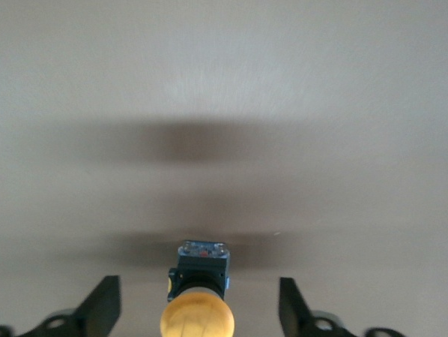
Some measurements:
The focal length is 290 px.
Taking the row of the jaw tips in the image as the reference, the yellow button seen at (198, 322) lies below it.
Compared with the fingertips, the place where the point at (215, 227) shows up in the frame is higher.
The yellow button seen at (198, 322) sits 6 inches from the camera.
